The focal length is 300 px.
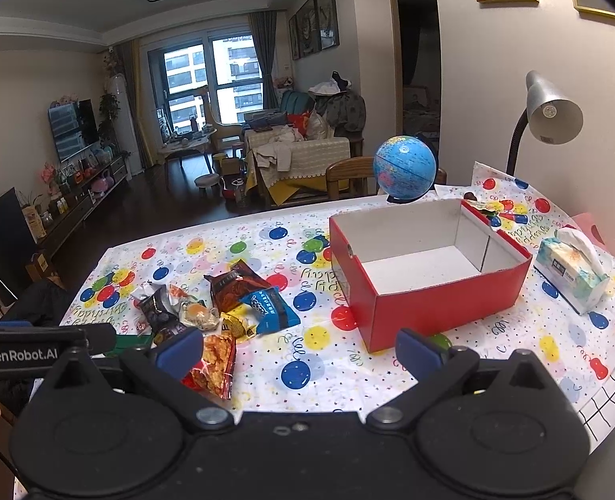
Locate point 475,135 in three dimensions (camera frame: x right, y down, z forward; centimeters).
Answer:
(69.1, -47.7, 101.7)

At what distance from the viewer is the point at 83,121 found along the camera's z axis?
2.934 m

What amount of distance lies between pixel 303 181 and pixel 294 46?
8.931 feet

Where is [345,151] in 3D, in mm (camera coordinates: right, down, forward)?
(287, -734, 2122)

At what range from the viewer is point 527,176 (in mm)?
795

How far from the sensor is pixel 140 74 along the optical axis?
366.1cm

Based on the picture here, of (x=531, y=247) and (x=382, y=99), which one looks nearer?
(x=531, y=247)

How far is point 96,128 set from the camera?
3.271m

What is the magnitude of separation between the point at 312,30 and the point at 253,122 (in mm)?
1271

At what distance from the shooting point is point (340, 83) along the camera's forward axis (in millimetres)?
2113

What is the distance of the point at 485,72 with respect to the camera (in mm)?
832

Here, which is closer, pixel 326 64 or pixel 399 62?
pixel 399 62

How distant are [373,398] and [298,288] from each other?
0.242m

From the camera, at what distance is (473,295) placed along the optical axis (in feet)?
1.197

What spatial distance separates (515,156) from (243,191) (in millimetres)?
2191

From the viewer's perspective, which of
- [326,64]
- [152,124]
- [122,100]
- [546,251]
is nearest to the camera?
[546,251]

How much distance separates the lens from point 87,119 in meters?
3.040
